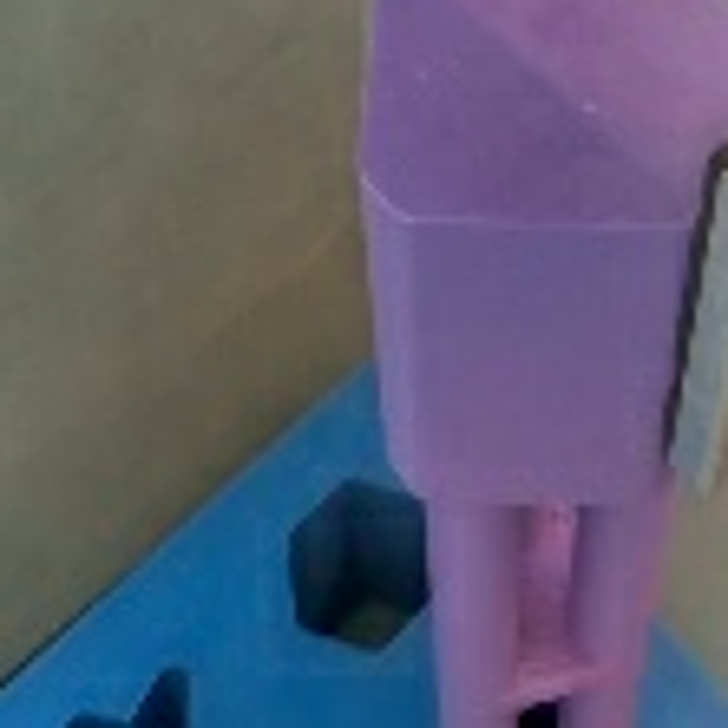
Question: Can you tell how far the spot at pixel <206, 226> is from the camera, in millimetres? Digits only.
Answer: 348

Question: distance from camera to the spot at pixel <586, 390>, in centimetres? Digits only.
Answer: 15

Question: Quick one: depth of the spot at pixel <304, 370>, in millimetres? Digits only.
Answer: 362

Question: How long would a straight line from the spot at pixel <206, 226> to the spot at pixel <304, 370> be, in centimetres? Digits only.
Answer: 5

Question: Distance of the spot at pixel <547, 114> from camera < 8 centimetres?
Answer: No

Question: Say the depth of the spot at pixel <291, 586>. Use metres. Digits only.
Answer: 0.28

